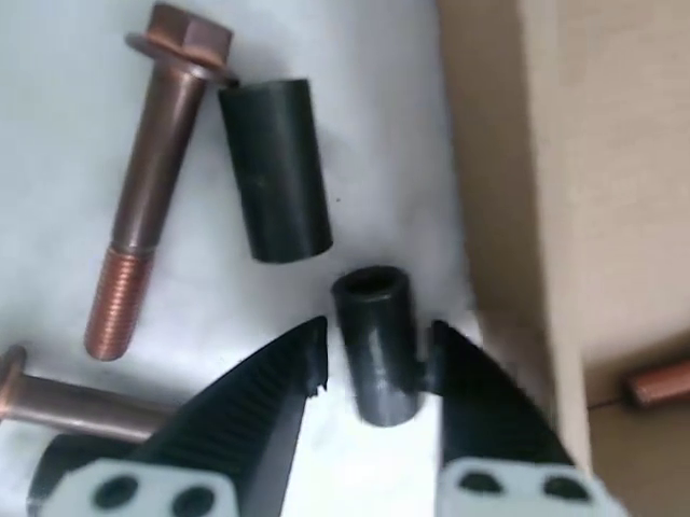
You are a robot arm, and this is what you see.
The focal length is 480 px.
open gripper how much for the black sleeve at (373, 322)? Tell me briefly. It measures about 17 millimeters.
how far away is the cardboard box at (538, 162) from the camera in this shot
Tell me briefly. About 79 millimeters from the camera.
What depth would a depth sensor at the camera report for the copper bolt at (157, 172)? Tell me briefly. Looks like 95 millimeters.
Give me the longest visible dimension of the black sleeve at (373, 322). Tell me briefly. around 40 millimeters
